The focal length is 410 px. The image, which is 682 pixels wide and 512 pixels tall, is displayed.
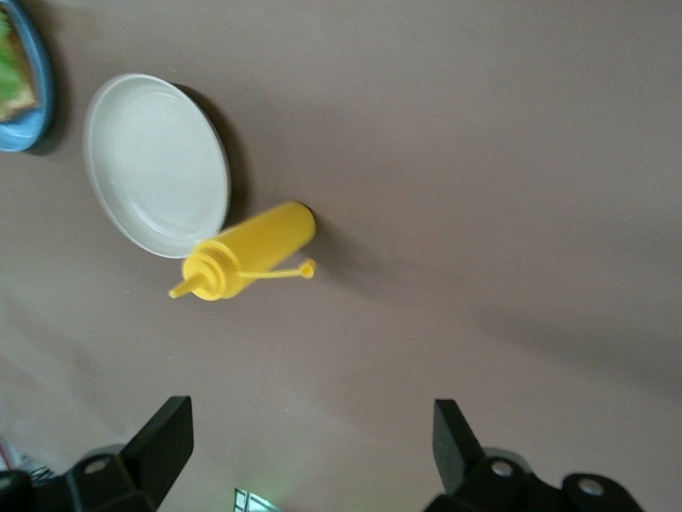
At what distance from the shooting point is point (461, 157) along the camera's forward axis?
344 mm

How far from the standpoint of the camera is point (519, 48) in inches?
11.93

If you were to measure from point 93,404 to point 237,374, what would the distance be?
1.178 feet

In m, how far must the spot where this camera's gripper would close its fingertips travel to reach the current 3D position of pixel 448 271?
0.24

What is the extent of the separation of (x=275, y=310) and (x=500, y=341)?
24.6 centimetres

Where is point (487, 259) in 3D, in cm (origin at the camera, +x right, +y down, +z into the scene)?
(12.7, 0.2, 36.3)

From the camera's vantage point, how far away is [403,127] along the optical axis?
354 millimetres

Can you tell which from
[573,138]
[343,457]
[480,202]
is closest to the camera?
[573,138]

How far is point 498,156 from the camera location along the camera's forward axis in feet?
1.09

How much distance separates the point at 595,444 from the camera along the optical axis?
0.38 metres

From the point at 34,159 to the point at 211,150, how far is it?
12.29 inches

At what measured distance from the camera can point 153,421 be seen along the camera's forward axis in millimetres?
128

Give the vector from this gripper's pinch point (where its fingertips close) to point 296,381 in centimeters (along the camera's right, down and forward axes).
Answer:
(-4.7, 9.1, 34.1)

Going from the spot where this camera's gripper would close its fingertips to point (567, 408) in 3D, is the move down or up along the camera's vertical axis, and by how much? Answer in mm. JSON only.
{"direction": "down", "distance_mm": 80}

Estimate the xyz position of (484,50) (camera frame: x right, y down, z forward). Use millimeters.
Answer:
(107, -158, 312)

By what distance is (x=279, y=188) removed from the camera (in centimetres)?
42.2

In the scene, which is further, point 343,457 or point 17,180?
point 17,180

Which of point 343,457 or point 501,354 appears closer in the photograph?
point 501,354

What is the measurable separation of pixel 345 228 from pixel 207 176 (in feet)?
0.55

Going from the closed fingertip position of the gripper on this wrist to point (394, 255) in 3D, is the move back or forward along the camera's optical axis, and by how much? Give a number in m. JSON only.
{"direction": "forward", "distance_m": 0.232}

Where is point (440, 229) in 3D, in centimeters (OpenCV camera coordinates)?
(8.7, -2.5, 37.0)

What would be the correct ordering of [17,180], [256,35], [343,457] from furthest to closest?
[17,180] > [343,457] > [256,35]

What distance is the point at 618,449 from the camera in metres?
0.38

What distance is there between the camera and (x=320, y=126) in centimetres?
38.3

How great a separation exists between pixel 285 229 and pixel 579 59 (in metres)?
0.26

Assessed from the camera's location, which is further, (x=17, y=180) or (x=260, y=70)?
(x=17, y=180)

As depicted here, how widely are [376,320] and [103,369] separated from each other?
19.62 inches
